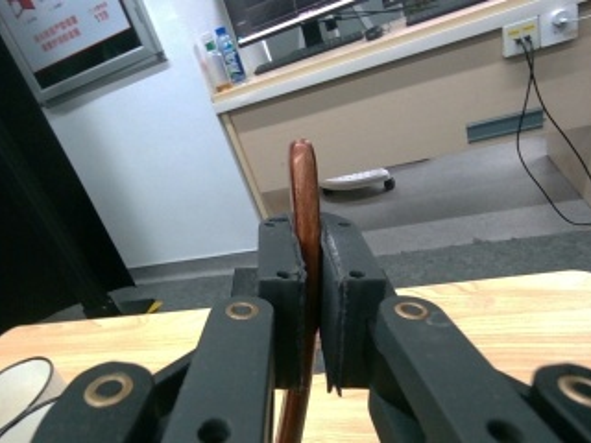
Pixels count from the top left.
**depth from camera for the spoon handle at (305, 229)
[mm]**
I'd estimate 94 mm.

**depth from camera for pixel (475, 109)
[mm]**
I'd estimate 1266 mm.

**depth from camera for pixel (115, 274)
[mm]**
I'd estimate 1638 mm.

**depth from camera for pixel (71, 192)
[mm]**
I'd estimate 1490 mm.

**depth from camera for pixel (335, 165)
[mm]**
I'd estimate 1471 mm.

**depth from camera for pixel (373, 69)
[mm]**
I'd estimate 1263 mm.

